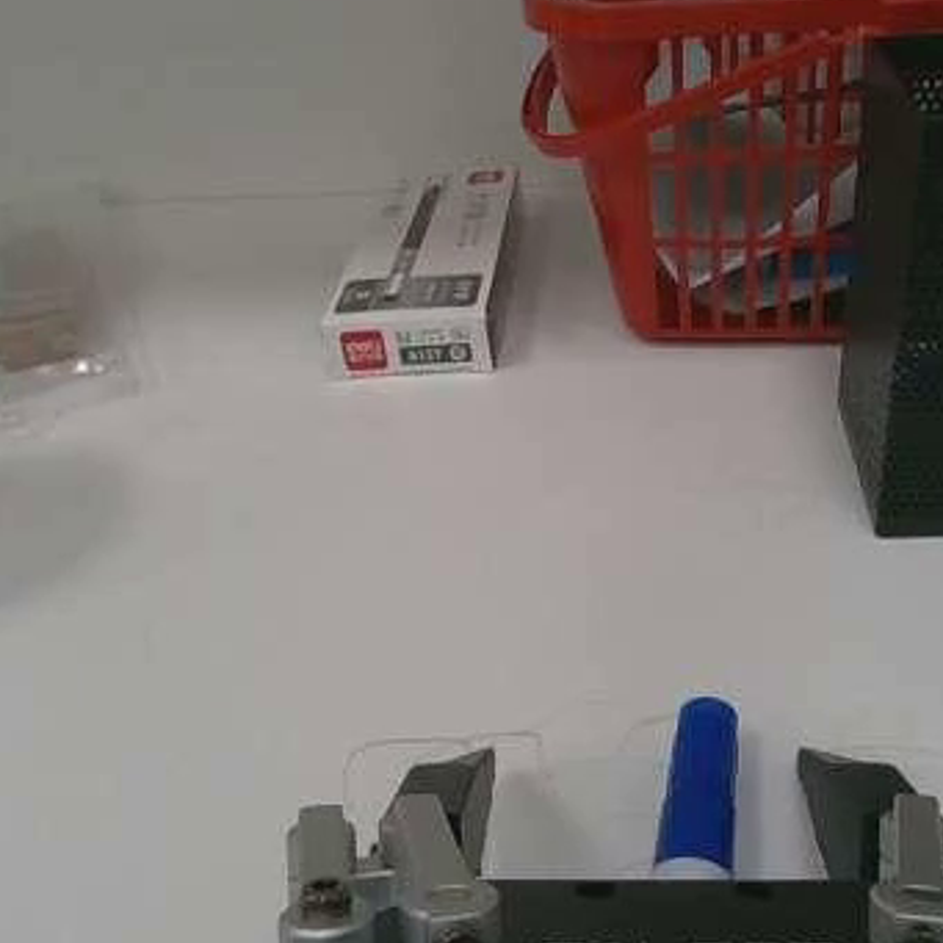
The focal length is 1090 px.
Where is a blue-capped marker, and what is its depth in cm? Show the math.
Position in the image: (698, 822)
Opposite edges: (667, 786), (733, 791)
Size in pixels = √((733 - 667)² + (791 - 786)²) = 66 px
Real size ≈ 1.3 cm
Depth = focal length × real size / size in pixels = 1090 × 1.3 / 66 = 21.5 cm
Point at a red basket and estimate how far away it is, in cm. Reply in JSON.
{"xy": [703, 26], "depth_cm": 29.3}
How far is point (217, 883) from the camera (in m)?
0.217
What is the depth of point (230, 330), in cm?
41.5
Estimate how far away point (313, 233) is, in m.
0.485
